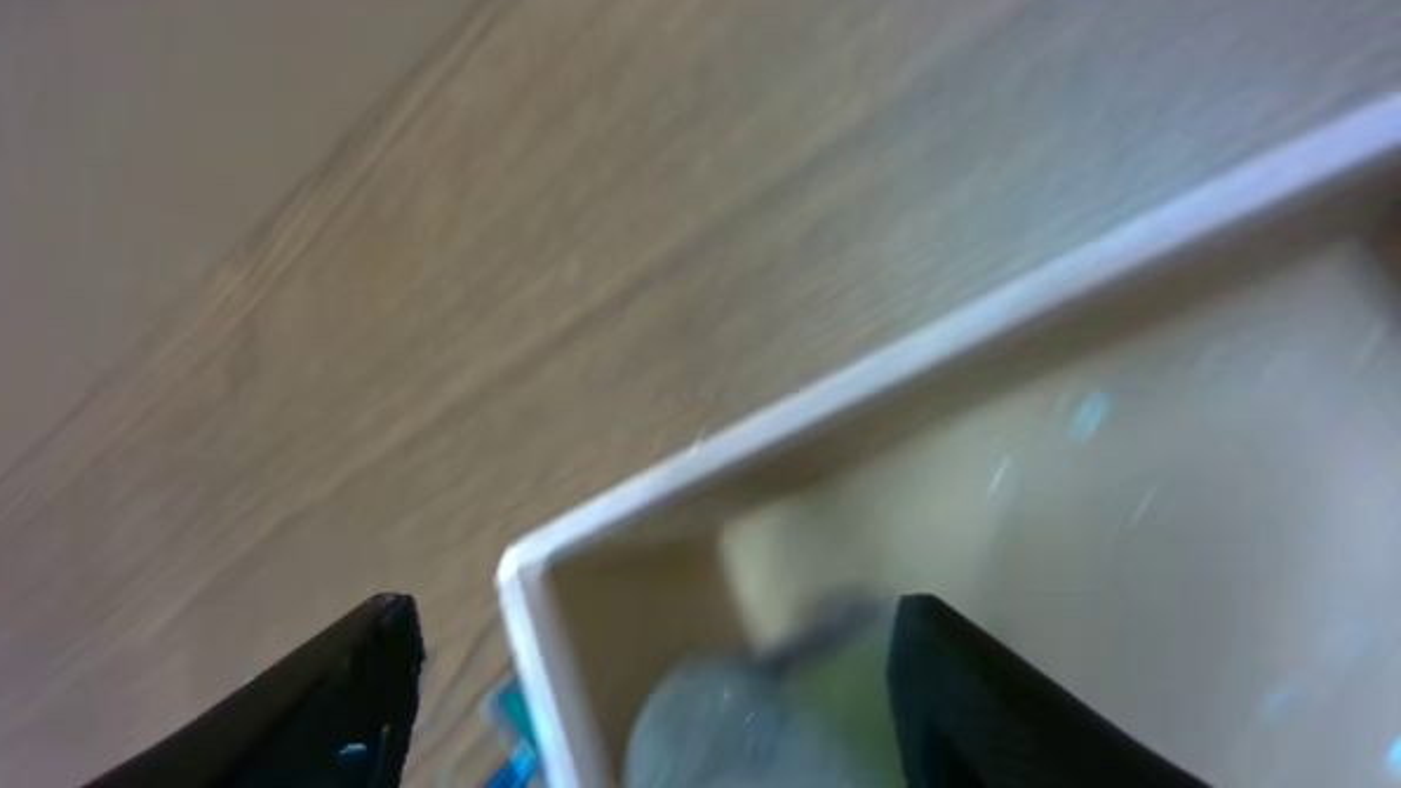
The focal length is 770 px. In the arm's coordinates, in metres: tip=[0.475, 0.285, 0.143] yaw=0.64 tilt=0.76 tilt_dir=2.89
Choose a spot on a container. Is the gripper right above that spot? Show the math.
Container: at (1101, 462)
Spot straight below the gripper: (907, 543)
Gap right in the picture: about 0.050 m
Gap up in the picture: about 0.023 m
Picture right, in the arm's axes = (cos(yaw), sin(yaw)) = (cos(0.64), sin(0.64)) = (0.802, 0.597)
Picture up, in the arm's axes = (-sin(yaw), cos(yaw)) = (-0.597, 0.802)
Move = gap right * picture right + gap up * picture up = 0.050 * (0.802, 0.597) + 0.023 * (-0.597, 0.802) = (0.026, 0.048) m
Goal = tip + move = (0.475, 0.285) + (0.026, 0.048) = (0.501, 0.333) m
Length of the move = sqrt(0.026^2 + 0.048^2) = 0.055 m
Lined up (within 0.02 m)? 0.055 >= 0.02, so no
